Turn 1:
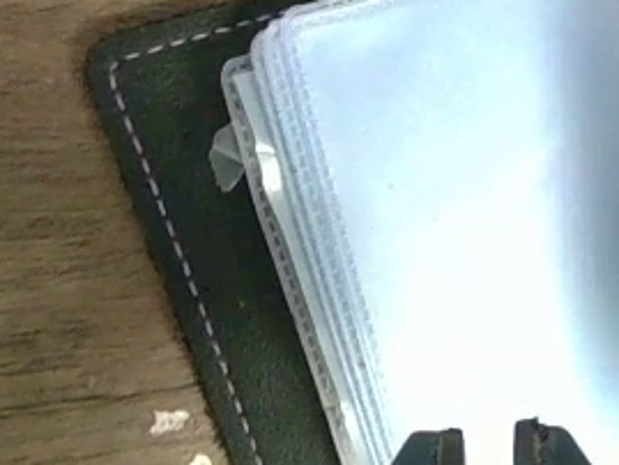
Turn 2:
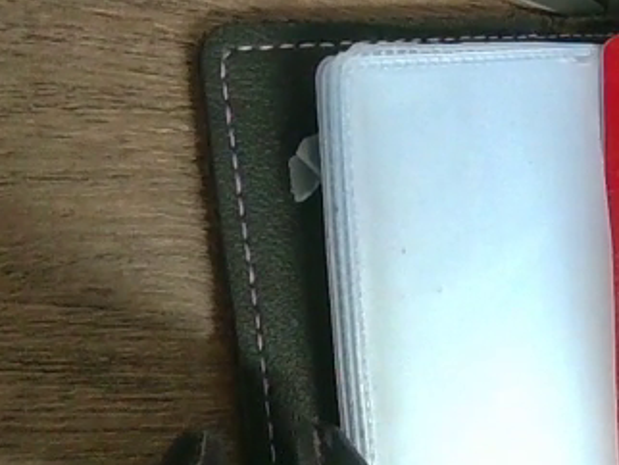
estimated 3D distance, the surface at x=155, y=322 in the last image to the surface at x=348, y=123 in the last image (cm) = 3.5
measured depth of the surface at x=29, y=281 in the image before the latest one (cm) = 12.5
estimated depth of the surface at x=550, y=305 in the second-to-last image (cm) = 13.5
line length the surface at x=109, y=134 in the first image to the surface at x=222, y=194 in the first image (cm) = 1.7
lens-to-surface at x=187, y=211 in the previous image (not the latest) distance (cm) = 12.8
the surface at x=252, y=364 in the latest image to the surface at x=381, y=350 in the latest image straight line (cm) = 1.7
